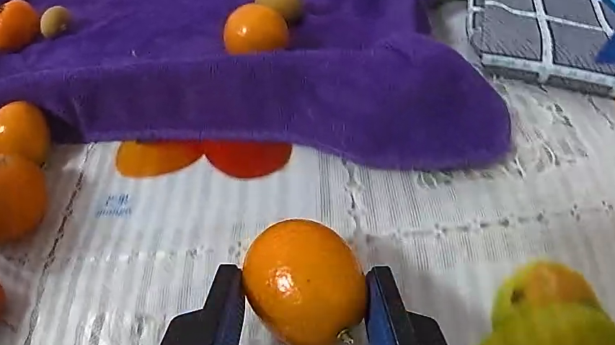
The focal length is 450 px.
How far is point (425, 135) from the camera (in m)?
0.157
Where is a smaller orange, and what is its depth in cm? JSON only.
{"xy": [253, 27], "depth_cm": 19.9}
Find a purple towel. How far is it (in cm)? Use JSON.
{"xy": [365, 89], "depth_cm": 15.5}
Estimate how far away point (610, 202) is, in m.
0.141
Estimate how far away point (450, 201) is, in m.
0.154
